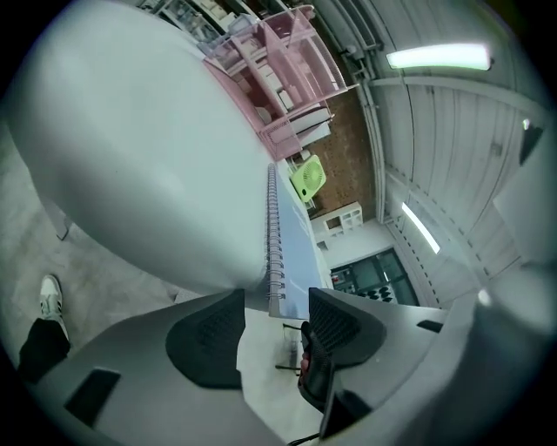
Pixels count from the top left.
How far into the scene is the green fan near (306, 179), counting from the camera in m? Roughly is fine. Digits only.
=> 0.5
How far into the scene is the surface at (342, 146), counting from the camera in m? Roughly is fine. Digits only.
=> 2.5
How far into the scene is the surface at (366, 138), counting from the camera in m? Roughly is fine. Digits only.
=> 2.3
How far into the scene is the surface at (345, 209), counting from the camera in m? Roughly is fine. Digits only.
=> 3.5
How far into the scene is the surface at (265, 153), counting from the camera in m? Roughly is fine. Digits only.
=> 0.3
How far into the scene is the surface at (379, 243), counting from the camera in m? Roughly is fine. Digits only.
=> 3.4
